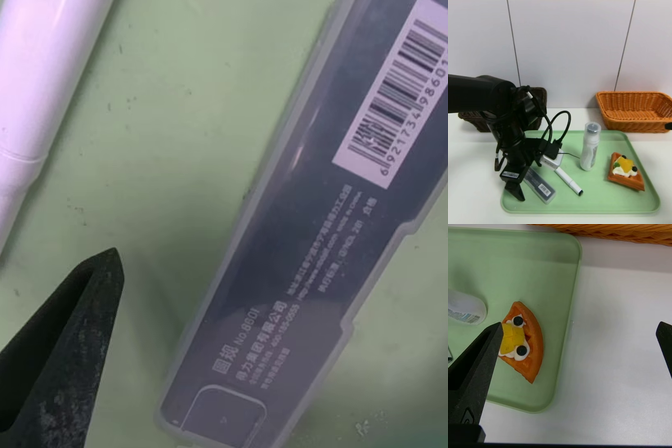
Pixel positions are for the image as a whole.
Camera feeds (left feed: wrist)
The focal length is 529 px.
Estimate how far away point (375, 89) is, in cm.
10.2
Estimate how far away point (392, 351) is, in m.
0.146
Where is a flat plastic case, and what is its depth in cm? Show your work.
Pixel: (303, 236)
Opposite edges: (250, 189), (383, 271)
Span in pixels = √((383 - 250)² + (271 - 189)²) = 156 px
True span ≈ 3.5 cm
Depth = focal length × true span / span in pixels = 529 × 3.5 / 156 = 11.9 cm
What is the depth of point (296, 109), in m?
0.110
